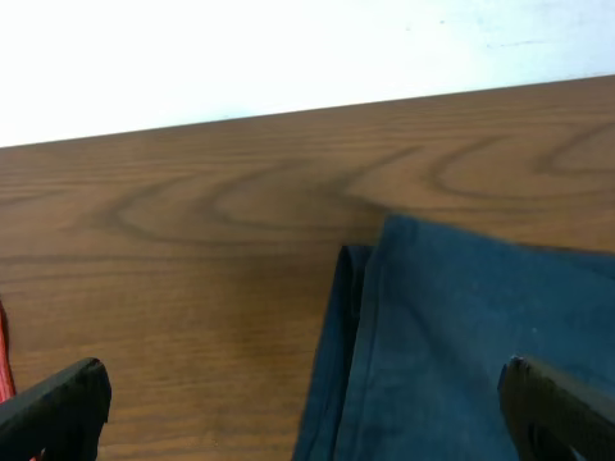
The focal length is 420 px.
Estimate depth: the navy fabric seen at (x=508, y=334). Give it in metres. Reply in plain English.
The navy fabric seen at (x=508, y=334) has a depth from the camera of 0.302 metres.

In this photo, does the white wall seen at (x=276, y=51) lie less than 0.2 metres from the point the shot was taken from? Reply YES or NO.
NO

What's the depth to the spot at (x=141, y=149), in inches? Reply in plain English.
Relative to the camera, the spot at (x=141, y=149) sits at a depth of 15.7 inches.

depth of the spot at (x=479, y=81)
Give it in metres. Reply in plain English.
From the viewpoint of this photo, the spot at (x=479, y=81) is 0.423 metres away.

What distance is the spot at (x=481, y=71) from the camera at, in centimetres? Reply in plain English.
The distance from the camera to the spot at (x=481, y=71) is 41.2 centimetres.

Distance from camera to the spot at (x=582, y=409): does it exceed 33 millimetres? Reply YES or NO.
YES

